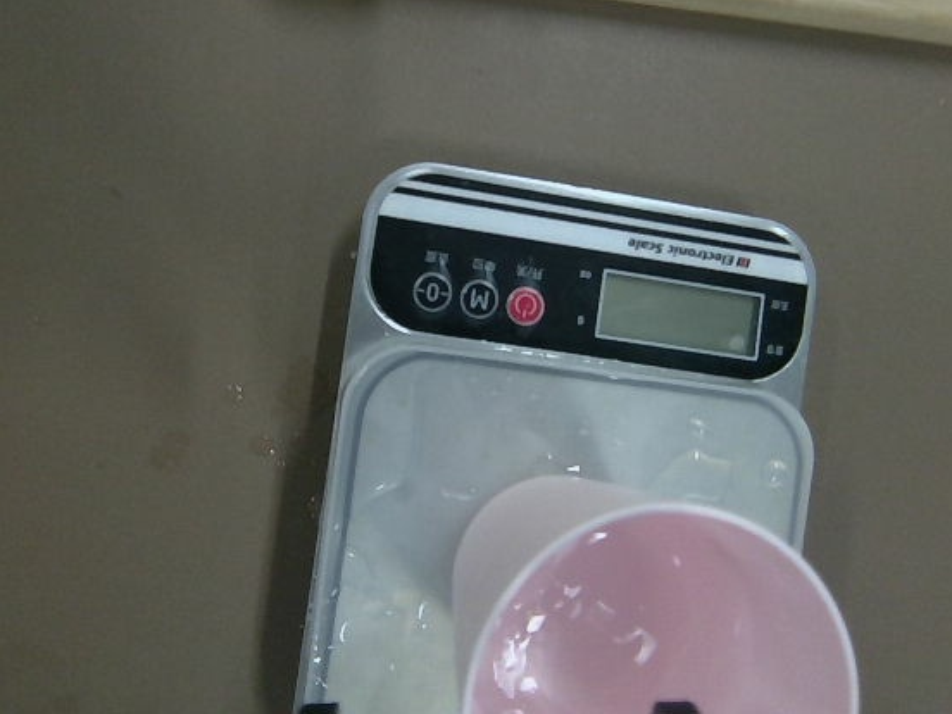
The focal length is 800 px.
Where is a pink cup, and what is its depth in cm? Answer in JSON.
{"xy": [604, 601], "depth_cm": 21.3}
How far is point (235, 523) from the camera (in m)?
0.26
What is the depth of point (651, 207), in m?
0.25
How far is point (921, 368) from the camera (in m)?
0.29
